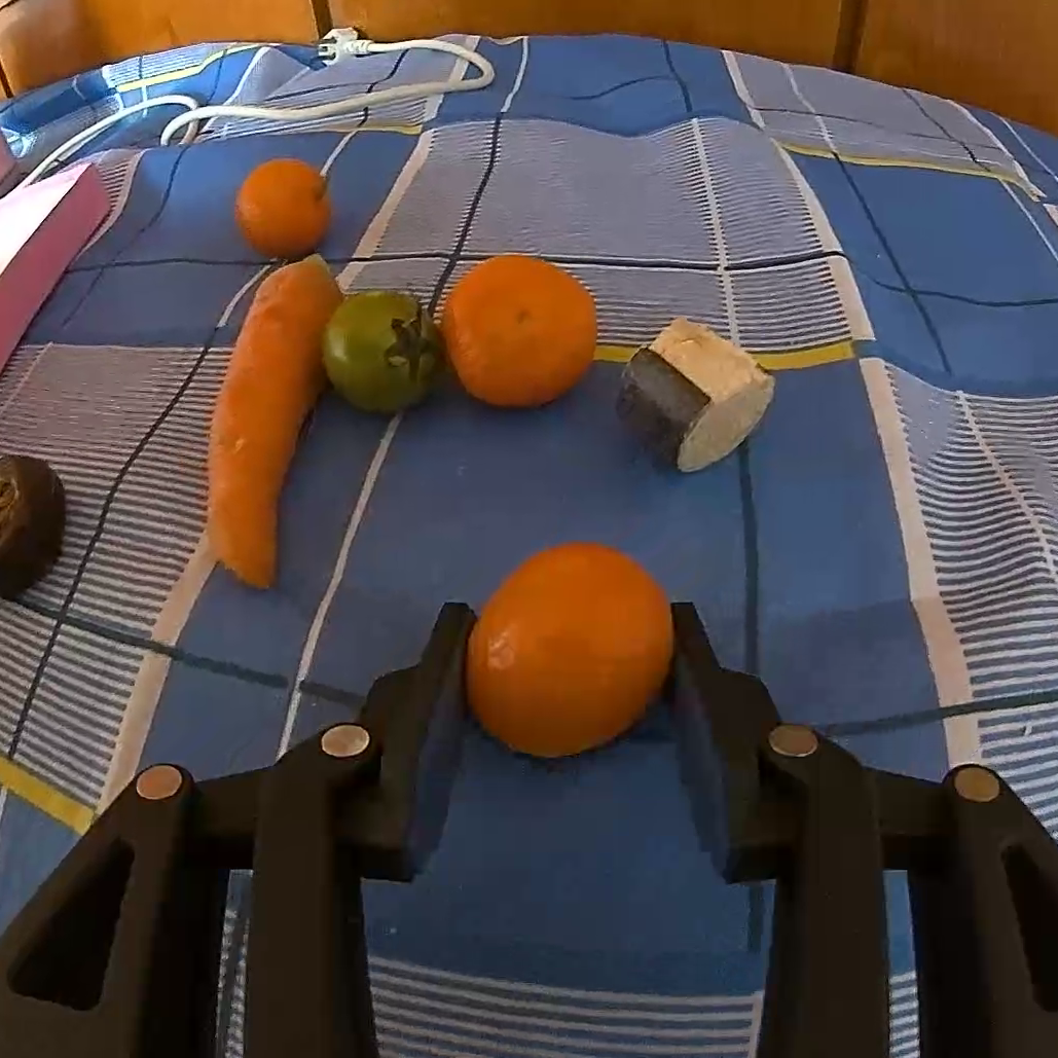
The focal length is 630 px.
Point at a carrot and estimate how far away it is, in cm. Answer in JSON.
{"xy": [267, 411], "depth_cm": 14.6}
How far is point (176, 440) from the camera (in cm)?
16.2
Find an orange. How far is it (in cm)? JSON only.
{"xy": [569, 648], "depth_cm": 9.6}
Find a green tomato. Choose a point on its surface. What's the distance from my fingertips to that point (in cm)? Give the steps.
Where the fingertips would meet: pixel (571, 625), depth ≈ 12.9 cm
Green tomato: pixel (379, 350), depth ≈ 15.0 cm
Ahead = object depth - fingertip depth = 15.0 - 12.9 = 2.1 cm
Right of the fingertips ≈ -4.7 cm
Down from the fingertips ≈ -6.1 cm
Distance = √(ahead² + right² + down²) = √(2.1² + (-4.7)² + (-6.1)²) = 8.0 cm
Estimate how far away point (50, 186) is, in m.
0.232
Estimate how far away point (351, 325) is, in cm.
15.2
